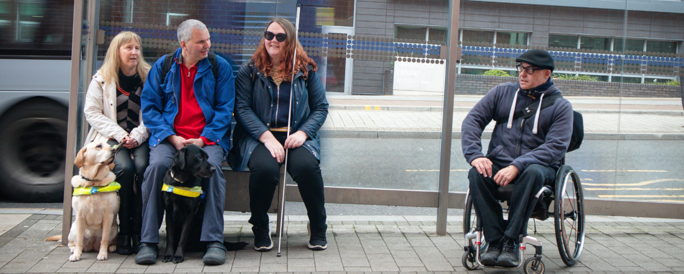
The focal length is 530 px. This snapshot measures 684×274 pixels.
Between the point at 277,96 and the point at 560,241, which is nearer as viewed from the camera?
the point at 560,241

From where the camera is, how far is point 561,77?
15.1 ft

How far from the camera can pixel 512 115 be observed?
361 cm

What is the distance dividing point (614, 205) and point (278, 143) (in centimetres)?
291

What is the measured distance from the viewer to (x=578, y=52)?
4.61 m

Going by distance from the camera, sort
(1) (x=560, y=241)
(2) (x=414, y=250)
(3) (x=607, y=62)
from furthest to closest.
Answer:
(3) (x=607, y=62) > (2) (x=414, y=250) > (1) (x=560, y=241)

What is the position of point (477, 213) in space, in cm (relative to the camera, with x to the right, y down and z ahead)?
(86, 49, 340)

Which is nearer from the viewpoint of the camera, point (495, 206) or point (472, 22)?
point (495, 206)

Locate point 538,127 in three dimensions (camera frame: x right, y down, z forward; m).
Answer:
(1.32, -0.07, 3.56)

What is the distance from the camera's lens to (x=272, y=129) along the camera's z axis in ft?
13.0

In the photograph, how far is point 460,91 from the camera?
4441 millimetres

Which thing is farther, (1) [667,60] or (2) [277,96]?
(1) [667,60]

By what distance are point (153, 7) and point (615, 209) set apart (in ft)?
13.9

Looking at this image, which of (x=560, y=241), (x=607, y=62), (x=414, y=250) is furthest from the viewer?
(x=607, y=62)

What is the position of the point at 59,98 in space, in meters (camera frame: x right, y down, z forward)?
(-3.03, -0.41, 5.70)

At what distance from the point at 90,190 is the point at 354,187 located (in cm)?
203

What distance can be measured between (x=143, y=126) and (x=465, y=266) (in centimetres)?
241

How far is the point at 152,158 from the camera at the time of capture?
11.7ft

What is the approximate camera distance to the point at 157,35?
4.38 metres

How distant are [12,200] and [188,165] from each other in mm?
3717

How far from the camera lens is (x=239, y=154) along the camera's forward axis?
12.8 feet

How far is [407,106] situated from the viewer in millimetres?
4641

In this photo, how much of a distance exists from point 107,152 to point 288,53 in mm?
1441
